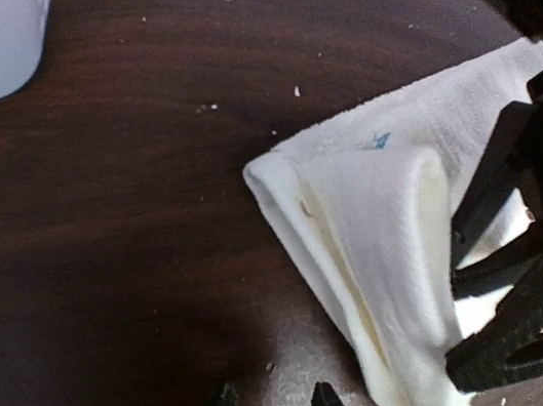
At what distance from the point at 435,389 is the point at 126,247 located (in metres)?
0.110

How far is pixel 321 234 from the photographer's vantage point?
10.4 cm

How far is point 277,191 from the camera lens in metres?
0.111

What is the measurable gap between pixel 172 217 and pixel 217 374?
0.056 m

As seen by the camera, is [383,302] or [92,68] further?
[92,68]

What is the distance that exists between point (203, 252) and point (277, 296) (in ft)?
0.099

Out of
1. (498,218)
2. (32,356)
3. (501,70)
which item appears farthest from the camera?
(501,70)

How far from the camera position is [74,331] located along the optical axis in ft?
0.320

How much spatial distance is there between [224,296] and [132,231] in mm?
38

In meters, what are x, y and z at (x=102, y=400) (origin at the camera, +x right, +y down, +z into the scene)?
(-0.058, 0.067, 0.095)

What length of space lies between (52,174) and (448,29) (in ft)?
0.714

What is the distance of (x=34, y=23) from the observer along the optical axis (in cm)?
10.2

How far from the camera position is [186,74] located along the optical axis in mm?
124

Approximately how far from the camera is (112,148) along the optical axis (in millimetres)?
112

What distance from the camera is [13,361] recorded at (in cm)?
8.9

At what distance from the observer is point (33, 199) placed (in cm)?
10.1

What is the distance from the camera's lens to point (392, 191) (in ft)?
0.291

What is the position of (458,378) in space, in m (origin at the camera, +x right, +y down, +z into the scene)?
(0.048, 0.045, 0.072)

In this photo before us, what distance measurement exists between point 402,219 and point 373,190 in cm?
1.2

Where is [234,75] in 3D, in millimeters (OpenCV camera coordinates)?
(-14, -50, 129)

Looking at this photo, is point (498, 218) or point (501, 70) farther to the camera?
point (501, 70)

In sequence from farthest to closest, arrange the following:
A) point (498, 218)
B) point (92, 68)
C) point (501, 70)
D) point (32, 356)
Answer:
1. point (501, 70)
2. point (498, 218)
3. point (92, 68)
4. point (32, 356)

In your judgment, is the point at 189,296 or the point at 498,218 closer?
the point at 189,296
